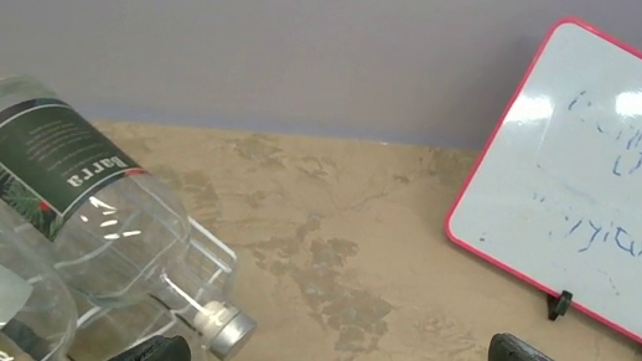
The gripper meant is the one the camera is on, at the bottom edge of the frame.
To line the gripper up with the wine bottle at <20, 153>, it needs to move one hundred ninety-seven millimetres left.
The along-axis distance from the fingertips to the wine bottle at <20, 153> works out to one hundred seventy-seven millimetres.
